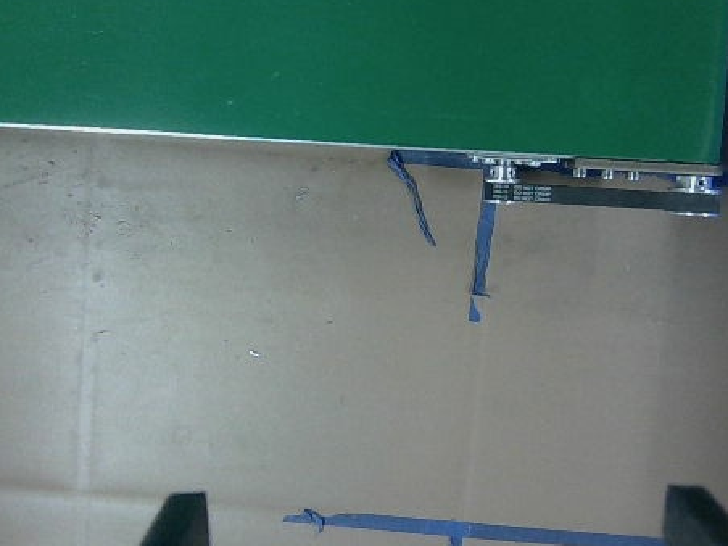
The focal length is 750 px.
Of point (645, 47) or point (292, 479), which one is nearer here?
point (645, 47)

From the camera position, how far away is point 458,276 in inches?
18.77

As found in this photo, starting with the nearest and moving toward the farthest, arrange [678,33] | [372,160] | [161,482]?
[678,33] < [372,160] < [161,482]

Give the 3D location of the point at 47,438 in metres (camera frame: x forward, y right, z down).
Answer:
(0.500, -0.207, 0.109)

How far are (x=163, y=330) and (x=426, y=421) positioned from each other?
0.588 ft

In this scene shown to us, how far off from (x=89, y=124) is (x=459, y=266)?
9.20 inches

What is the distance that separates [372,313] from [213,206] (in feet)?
0.401

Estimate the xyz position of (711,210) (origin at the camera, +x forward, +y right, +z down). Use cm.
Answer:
(39.5, 18.5, -3.3)

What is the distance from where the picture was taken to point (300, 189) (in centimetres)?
47.3

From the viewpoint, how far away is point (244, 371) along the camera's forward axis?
19.29 inches

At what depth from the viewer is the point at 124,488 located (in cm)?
50.3

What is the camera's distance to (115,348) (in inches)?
19.33

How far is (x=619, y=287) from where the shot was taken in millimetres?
474

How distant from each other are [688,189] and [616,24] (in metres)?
0.095

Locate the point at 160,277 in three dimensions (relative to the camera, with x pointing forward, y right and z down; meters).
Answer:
(0.484, -0.131, 0.003)

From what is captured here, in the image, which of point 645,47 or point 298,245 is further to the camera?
point 298,245

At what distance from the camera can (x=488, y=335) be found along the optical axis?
0.481 m

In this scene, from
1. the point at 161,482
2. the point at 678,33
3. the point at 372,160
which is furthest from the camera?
the point at 161,482

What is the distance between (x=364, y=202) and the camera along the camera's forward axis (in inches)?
18.61

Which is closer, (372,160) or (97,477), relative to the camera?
(372,160)

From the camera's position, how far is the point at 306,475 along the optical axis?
1.632ft

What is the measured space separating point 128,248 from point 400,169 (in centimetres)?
18.1

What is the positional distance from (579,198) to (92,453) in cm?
34.8
